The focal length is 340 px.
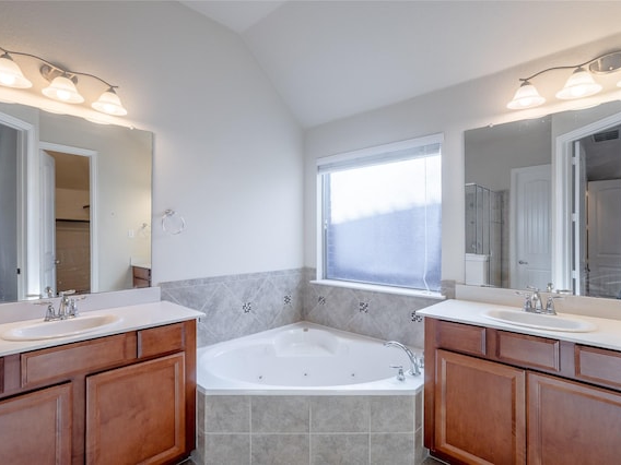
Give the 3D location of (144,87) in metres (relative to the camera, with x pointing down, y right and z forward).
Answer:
(-1.03, -1.18, 2.36)

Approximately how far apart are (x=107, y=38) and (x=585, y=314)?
3.48 meters

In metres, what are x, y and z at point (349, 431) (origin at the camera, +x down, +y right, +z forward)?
(1.17, 0.23, 1.98)

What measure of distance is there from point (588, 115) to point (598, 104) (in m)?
0.07

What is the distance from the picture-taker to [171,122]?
249cm

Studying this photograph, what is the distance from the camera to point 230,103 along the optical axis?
2863mm

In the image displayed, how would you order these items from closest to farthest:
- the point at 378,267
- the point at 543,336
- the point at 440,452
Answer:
1. the point at 543,336
2. the point at 440,452
3. the point at 378,267

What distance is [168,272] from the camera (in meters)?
2.46

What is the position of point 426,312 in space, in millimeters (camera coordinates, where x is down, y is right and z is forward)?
(505, 729, 2128)

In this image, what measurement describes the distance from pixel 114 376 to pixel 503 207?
2644mm

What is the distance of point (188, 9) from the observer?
2546 millimetres

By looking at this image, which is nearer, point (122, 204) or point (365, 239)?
point (122, 204)

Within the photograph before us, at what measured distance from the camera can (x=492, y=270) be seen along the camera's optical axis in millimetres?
2430

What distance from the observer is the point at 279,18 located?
2633mm

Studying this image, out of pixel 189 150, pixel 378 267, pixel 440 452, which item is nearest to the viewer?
pixel 440 452

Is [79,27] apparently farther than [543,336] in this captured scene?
Yes

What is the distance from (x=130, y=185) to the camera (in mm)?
2315

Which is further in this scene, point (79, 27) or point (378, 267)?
point (378, 267)

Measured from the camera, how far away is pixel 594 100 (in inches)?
81.6

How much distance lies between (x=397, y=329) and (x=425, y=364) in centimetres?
67

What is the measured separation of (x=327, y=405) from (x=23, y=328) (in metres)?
1.69

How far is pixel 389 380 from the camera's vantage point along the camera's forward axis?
2.12m

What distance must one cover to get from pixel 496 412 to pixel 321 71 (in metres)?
2.75
